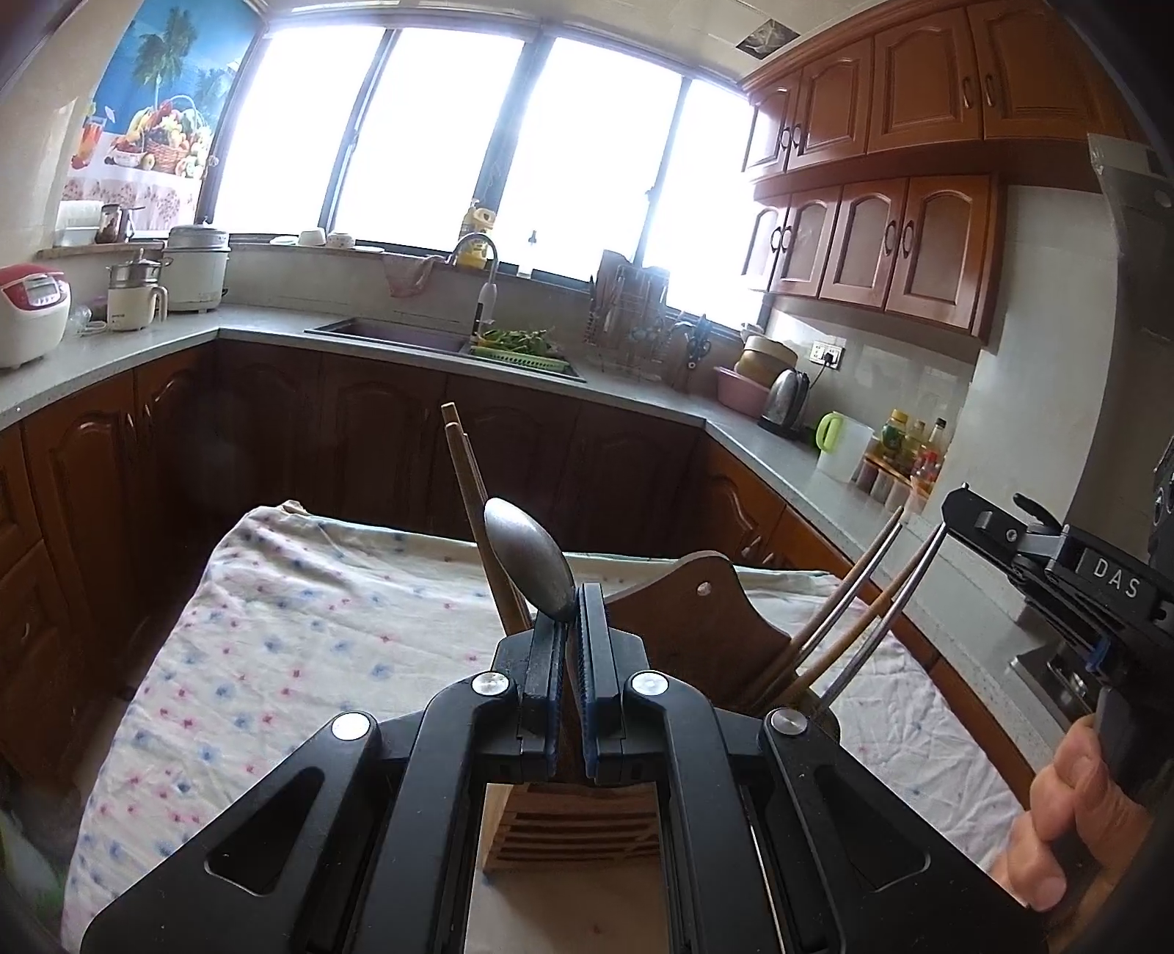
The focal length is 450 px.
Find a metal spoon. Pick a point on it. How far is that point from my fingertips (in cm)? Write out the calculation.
Where the fingertips would meet: pixel (564, 600), depth: about 13.1 cm
Metal spoon: pixel (529, 555), depth: about 10.4 cm
Ahead = object depth - fingertip depth = 10.4 - 13.1 = -2.7 cm
Right of the fingertips: about -0.8 cm
Down from the fingertips: about -1.8 cm
Straight-line distance = sqrt(ahead^2 + right^2 + down^2) = sqrt((-2.7)^2 + (-0.8)^2 + (-1.8)^2) = 3.3 cm
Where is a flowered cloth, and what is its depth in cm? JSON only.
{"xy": [293, 624], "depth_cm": 29.5}
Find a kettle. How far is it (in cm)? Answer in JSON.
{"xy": [785, 400], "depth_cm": 131.7}
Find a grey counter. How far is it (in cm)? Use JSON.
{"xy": [646, 396], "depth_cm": 129.4}
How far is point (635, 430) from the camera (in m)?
1.226
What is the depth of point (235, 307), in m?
1.270
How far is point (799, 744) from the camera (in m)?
0.062
